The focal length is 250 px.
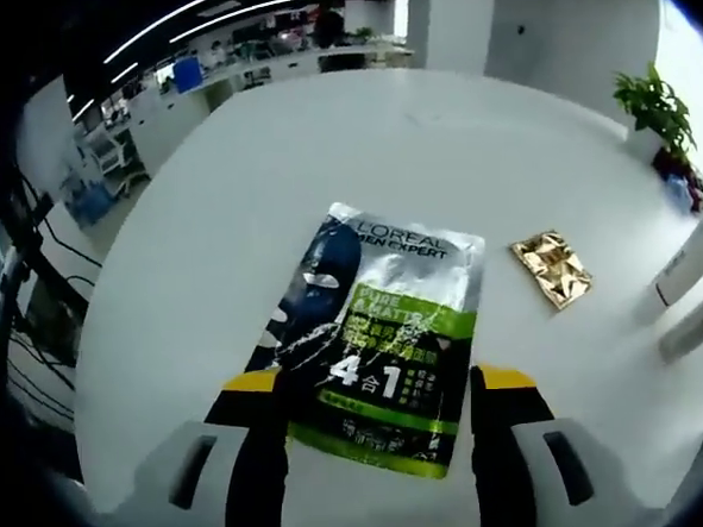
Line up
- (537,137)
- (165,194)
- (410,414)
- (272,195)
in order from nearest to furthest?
1. (410,414)
2. (272,195)
3. (165,194)
4. (537,137)

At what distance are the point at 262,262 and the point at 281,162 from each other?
14.4 cm

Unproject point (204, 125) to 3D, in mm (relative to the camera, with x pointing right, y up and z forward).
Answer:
(-349, 315, 445)

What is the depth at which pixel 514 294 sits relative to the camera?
5.44 inches

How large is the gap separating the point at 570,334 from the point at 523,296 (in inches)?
1.79

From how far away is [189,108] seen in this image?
1.576 metres

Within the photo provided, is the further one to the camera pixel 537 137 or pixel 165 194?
pixel 537 137

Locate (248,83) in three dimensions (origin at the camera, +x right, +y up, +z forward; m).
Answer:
(-1.613, 2.659, 2.822)

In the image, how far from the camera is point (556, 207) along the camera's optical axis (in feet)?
0.613

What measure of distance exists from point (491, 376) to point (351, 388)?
6.7 centimetres

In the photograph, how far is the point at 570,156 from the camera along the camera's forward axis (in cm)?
26.5

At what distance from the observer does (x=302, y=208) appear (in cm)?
20.4

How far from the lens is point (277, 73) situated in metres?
1.514

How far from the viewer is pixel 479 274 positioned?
0.151 metres

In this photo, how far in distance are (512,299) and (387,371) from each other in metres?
0.093

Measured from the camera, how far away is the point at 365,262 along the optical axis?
0.162m

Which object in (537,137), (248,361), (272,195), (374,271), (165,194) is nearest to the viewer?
(248,361)

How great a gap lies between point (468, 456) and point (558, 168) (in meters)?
0.350

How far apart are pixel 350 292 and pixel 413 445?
0.093m

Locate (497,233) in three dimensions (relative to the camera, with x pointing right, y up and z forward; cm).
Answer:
(11.3, 2.3, 17.1)

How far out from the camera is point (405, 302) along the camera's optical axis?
14.1 centimetres

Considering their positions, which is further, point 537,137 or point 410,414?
point 537,137

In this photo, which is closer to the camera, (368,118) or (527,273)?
(527,273)
